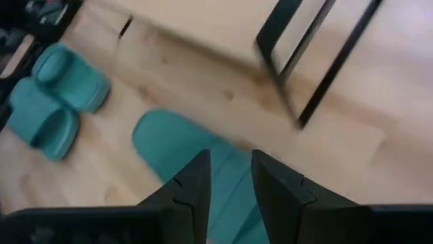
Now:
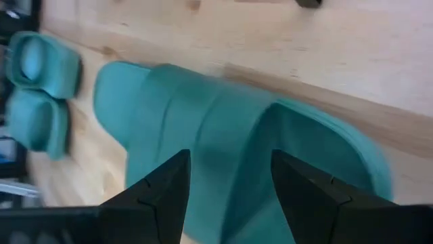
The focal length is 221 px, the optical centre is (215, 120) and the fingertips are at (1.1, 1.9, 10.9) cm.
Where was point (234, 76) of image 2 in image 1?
[242, 145]
